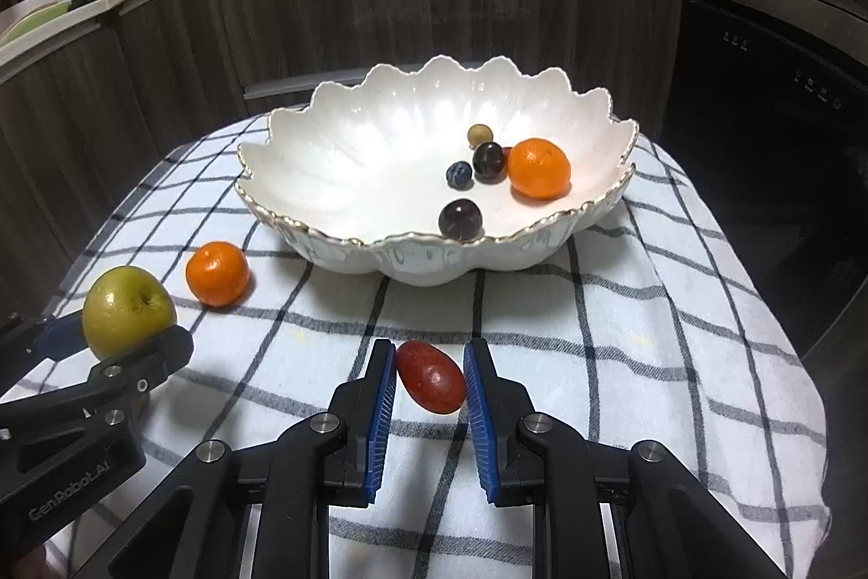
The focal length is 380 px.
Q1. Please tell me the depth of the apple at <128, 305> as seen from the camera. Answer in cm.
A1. ~12.0cm

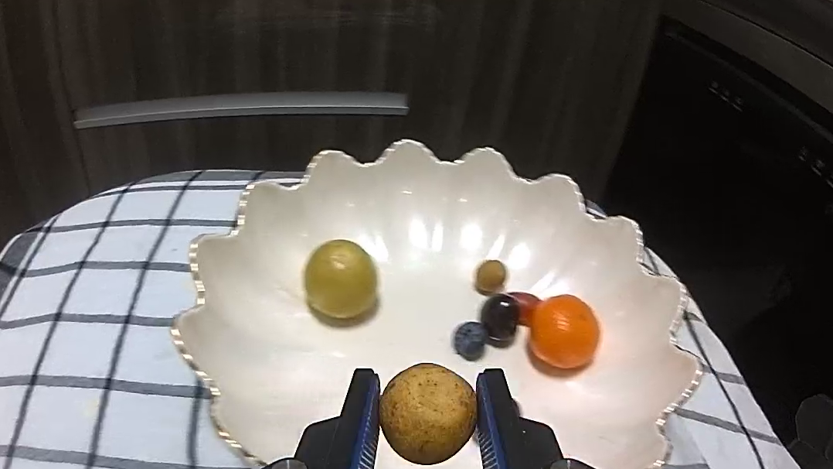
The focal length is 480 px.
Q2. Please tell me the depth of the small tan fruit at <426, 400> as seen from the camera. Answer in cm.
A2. ~10.8cm

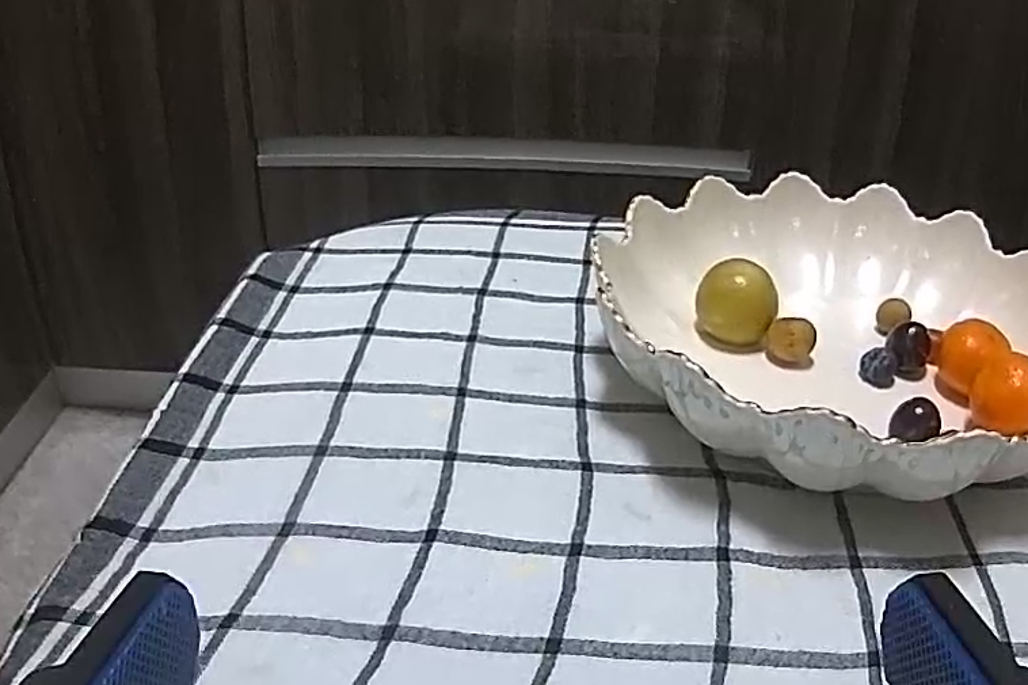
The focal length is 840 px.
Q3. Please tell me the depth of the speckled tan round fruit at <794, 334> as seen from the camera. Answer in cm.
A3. ~43.5cm

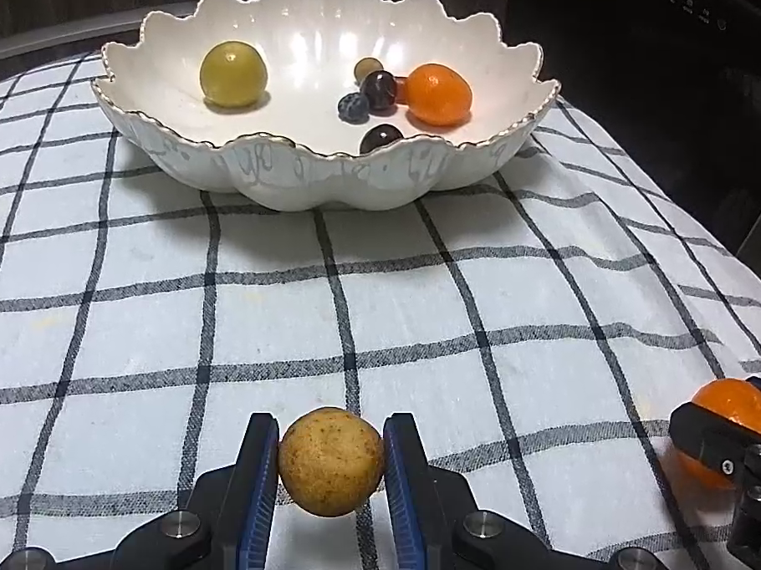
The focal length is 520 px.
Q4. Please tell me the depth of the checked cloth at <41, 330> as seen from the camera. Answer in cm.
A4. ~21.3cm

